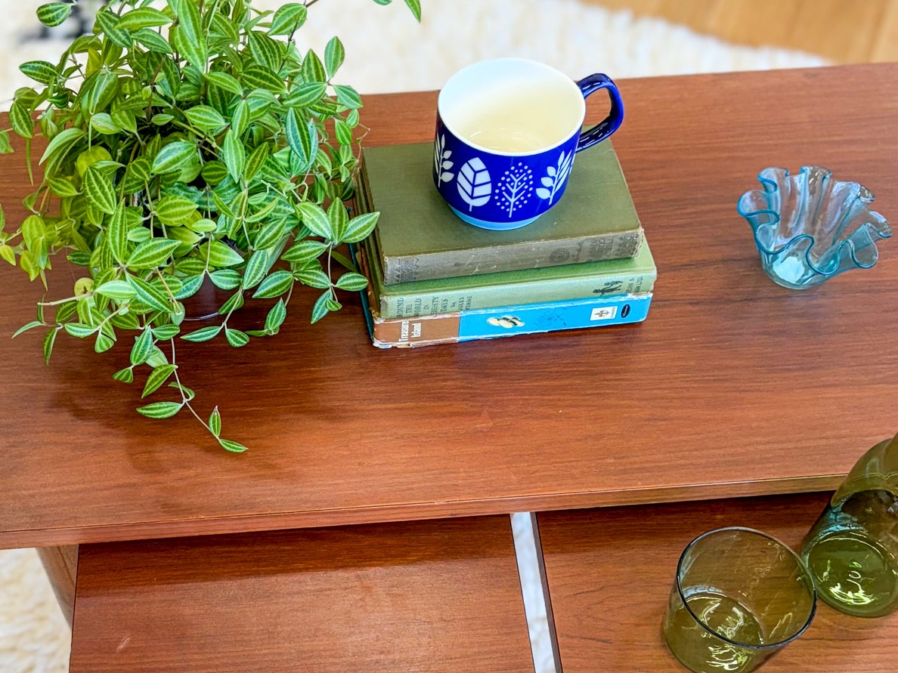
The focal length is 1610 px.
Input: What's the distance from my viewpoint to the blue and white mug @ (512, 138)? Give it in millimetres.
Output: Around 1032 mm
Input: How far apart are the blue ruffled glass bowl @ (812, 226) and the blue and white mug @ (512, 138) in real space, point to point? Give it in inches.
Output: Around 8.5 in
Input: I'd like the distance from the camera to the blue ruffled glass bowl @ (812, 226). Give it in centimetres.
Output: Around 107.8 cm
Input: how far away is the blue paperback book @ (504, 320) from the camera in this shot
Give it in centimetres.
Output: Around 101.9 cm
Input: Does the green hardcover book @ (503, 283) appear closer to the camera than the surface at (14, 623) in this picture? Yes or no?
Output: Yes
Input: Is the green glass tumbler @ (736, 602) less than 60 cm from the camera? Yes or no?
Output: No
